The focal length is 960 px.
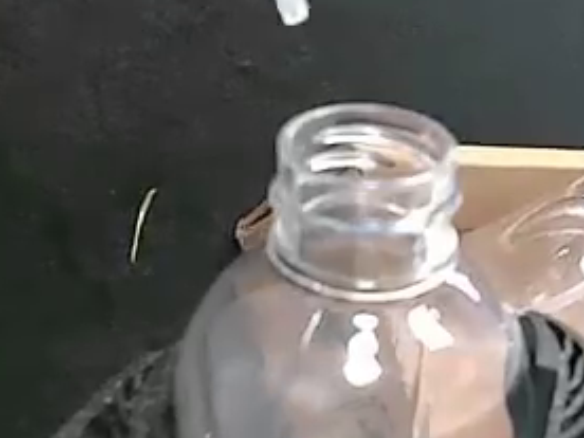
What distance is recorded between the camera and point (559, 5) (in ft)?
1.31

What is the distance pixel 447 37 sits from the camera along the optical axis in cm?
34.6

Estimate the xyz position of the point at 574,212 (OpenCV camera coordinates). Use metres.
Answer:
(0.061, -0.001, 0.204)

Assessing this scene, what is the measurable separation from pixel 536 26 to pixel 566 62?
0.02 metres

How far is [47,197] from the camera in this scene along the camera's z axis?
0.23 metres

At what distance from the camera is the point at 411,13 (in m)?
0.34

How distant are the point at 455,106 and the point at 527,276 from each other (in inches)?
5.50

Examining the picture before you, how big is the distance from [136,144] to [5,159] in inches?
1.34

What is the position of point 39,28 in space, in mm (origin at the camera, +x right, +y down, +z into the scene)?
(-62, -47, 248)

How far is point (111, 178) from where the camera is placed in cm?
24.3

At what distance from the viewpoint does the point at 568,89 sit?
1.247 feet

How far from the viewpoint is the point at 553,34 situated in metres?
0.39

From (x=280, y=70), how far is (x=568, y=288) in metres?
0.13

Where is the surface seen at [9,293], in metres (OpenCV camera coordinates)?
(-0.061, 0.016, 0.217)

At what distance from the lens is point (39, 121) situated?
0.24 meters

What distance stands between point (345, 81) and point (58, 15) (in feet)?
0.30

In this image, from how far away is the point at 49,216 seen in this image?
22.9 cm
